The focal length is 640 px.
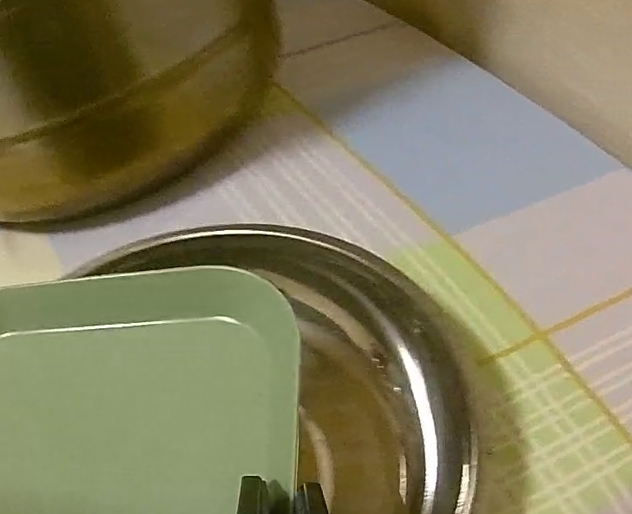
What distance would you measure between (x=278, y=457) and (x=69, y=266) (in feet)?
0.759

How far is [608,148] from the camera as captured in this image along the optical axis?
35.0 cm

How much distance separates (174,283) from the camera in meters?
0.187

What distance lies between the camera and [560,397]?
9.45 inches

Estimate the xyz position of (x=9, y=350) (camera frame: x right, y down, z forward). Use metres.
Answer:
(-0.099, 0.029, 0.192)

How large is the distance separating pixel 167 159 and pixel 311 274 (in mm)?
135

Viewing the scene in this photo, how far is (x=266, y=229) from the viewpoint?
276mm

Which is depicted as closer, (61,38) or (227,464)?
(227,464)

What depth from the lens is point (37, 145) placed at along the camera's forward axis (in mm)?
311

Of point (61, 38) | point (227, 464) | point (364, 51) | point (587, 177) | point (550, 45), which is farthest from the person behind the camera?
point (364, 51)

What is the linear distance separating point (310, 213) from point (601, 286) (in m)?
0.150

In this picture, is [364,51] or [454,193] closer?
[454,193]

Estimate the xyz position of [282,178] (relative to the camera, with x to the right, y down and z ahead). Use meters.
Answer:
(-0.018, -0.044, 0.361)

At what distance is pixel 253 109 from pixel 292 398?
265 mm

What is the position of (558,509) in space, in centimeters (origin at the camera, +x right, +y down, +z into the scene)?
(8.8, 8.7, 20.7)

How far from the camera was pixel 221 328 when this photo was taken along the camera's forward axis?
186mm

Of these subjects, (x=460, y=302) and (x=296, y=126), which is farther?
(x=296, y=126)

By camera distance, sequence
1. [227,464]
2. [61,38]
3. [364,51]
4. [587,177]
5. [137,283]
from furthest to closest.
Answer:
[364,51] → [587,177] → [61,38] → [137,283] → [227,464]

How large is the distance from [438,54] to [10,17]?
283mm

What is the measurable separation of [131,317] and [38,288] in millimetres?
32

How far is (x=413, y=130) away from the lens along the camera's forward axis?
0.375 m

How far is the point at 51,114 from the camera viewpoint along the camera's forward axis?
0.990 ft

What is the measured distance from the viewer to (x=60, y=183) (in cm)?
32.9
